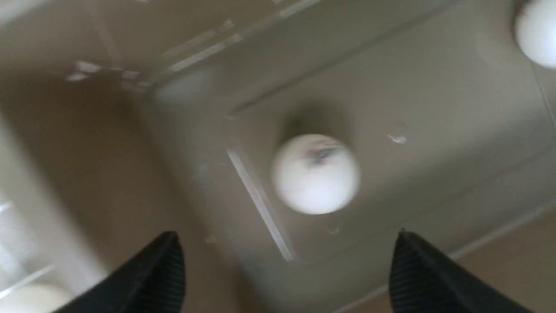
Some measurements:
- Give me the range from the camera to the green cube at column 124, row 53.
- green cube not visible
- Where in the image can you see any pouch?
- not in this picture
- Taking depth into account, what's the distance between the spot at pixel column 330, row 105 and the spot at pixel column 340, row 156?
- 3.0 cm
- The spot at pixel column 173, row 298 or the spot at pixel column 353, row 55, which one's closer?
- the spot at pixel column 173, row 298
